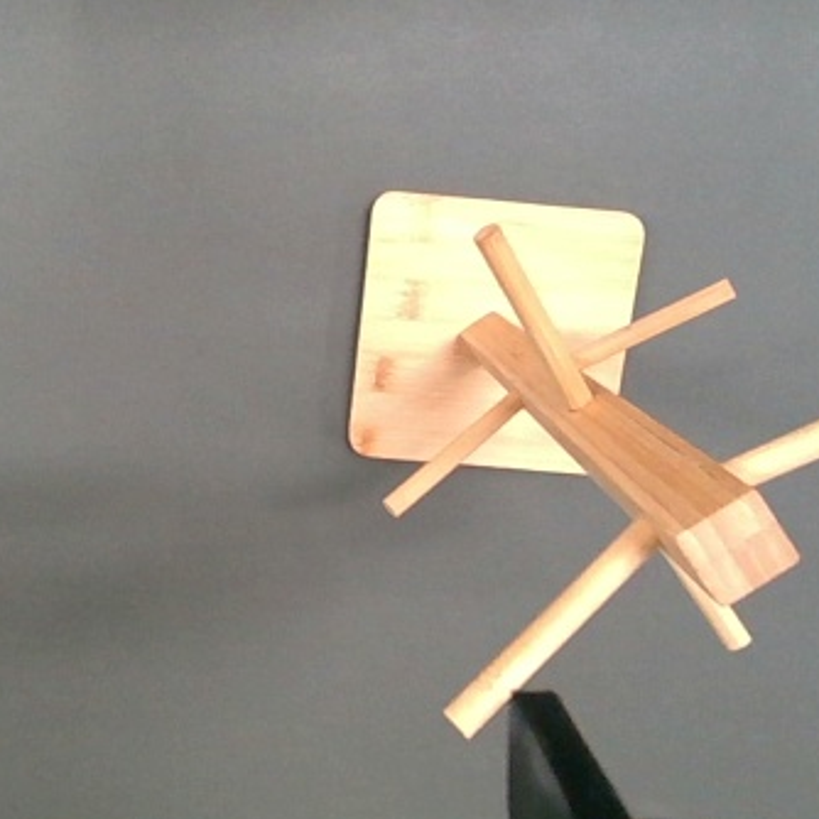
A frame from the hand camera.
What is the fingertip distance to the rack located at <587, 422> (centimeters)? 22.5 centimeters
